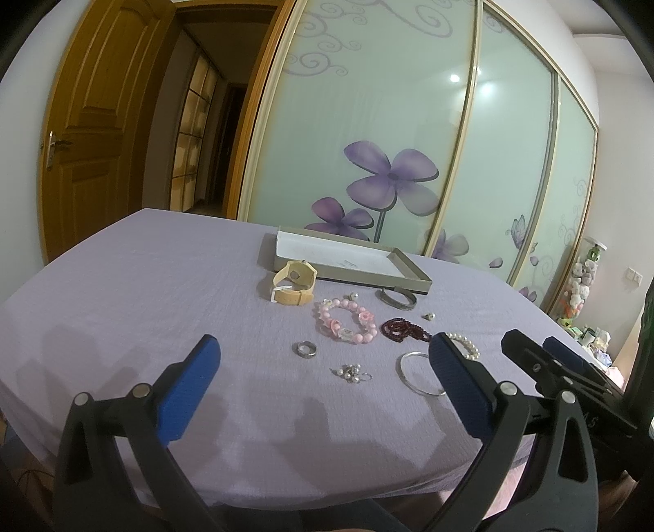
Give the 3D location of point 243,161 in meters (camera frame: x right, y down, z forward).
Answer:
(-0.301, -0.378, 0.814)

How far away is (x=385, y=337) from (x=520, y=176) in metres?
1.41

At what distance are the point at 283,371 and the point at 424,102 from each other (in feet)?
3.56

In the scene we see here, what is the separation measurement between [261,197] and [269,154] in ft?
0.55

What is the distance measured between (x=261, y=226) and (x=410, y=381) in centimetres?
50.5

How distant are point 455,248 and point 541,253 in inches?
34.00

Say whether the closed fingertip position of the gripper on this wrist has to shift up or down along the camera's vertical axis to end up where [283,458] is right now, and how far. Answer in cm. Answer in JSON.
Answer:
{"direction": "down", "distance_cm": 9.9}

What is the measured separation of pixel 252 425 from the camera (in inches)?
6.08

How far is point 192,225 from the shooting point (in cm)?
50.4

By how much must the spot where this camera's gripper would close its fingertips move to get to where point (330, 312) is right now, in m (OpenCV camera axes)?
(0.006, 0.025, 0.200)

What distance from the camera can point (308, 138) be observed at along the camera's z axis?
83.7 cm

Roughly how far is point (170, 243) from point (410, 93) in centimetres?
99.7

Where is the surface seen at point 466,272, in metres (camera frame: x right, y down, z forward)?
(0.433, 0.018, 0.691)

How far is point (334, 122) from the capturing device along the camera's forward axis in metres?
0.82

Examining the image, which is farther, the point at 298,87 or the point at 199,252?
the point at 298,87

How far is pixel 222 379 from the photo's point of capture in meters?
0.19

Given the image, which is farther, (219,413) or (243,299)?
(243,299)

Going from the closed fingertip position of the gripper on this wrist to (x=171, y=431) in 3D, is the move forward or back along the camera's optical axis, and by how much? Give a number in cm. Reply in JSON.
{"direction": "back", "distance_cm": 7.5}

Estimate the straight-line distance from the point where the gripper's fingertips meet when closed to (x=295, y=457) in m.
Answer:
0.10

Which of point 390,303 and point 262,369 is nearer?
point 262,369

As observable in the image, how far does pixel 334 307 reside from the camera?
0.34m

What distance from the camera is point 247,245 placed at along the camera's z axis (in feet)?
1.55

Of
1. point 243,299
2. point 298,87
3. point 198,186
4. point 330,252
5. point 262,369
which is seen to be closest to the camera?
point 262,369

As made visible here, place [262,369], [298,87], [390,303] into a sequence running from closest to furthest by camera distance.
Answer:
1. [262,369]
2. [390,303]
3. [298,87]

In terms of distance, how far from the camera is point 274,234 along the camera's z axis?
22.44 inches

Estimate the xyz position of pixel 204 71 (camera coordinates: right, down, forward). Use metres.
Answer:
(-1.450, -2.322, 2.036)

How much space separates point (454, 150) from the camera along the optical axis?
0.92 metres
